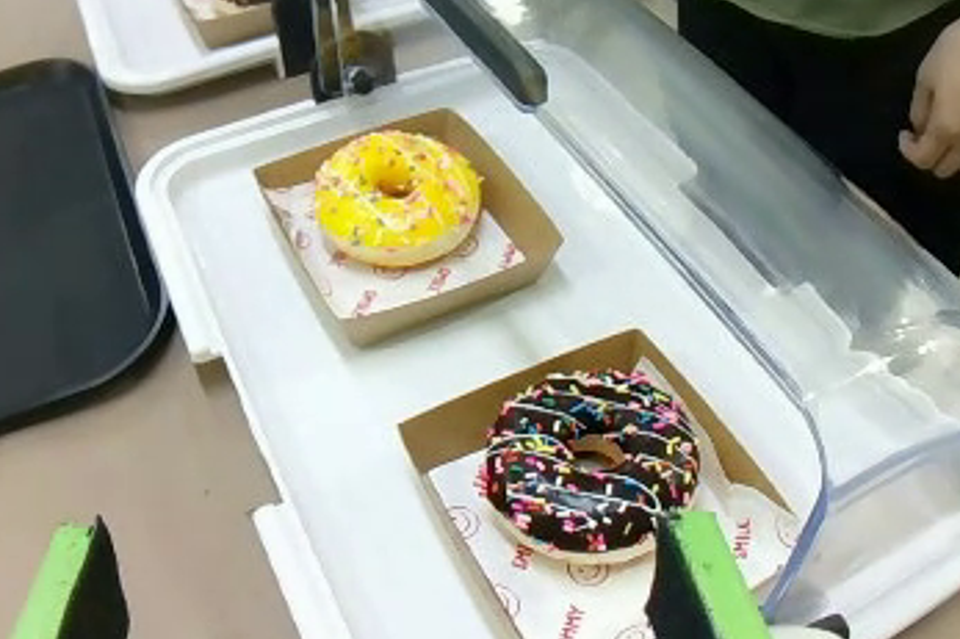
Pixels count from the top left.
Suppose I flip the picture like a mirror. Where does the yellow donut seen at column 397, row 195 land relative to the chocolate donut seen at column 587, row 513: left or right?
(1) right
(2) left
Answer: (1) right
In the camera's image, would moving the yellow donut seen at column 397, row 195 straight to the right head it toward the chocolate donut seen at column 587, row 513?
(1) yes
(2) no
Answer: (1) yes
